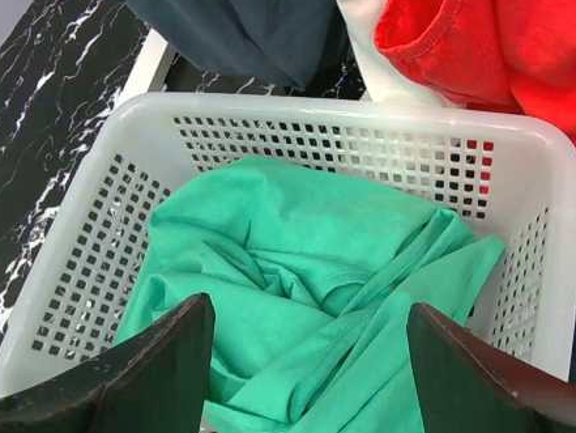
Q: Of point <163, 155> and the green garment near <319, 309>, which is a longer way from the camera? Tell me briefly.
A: That's point <163, 155>.
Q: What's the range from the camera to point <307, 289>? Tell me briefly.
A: It's 340 millimetres away.
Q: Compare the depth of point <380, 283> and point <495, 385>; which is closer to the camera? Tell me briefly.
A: That's point <495, 385>.
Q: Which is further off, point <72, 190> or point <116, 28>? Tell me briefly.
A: The farther one is point <116, 28>.
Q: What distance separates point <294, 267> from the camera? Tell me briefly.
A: It's roughly 347 millimetres from the lens.
